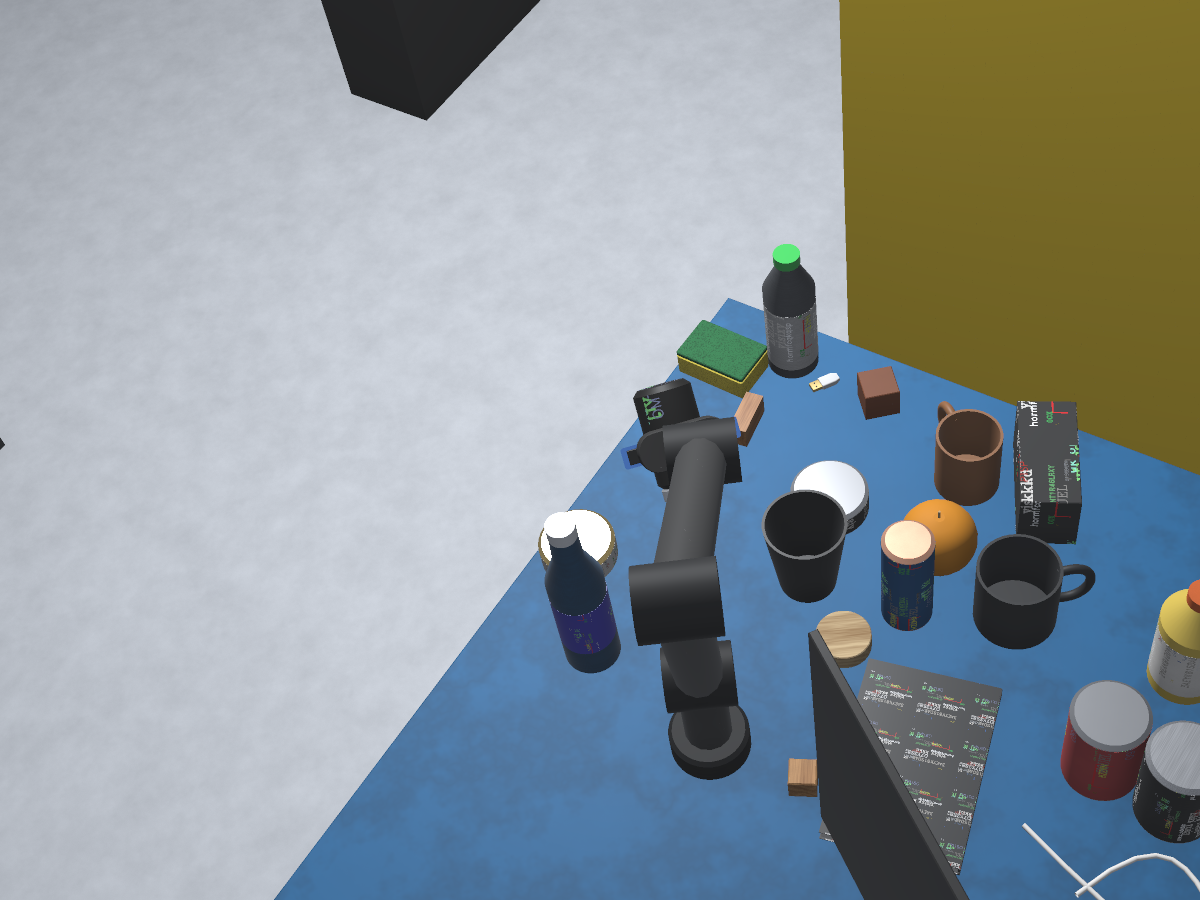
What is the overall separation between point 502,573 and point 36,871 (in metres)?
0.819

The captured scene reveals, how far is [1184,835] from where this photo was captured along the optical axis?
1.546 m

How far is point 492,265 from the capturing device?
121.35 inches

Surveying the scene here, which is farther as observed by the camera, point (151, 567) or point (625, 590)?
point (151, 567)

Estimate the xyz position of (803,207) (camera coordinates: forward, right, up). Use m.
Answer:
(3.065, 0.373, 0.444)

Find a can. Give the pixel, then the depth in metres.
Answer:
[1105, 739], 1.519 metres

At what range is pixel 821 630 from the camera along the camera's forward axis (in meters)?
1.731

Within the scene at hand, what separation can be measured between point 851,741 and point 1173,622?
490mm

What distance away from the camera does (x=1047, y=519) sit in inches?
68.75

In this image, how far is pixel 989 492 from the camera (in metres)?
1.815

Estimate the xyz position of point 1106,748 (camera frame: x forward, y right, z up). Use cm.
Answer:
(151.7, 45.9, -27.0)

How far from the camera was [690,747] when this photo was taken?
5.427ft

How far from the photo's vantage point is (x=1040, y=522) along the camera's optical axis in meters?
1.752

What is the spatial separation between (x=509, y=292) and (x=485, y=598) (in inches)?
25.73

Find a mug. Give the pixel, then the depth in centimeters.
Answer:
[1022,581], 175.3 centimeters

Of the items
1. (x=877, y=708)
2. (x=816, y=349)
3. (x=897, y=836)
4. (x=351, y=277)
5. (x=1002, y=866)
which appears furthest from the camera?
(x=351, y=277)

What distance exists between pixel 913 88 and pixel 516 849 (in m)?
1.053

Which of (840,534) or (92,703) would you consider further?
(92,703)

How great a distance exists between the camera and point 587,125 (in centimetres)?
328.0
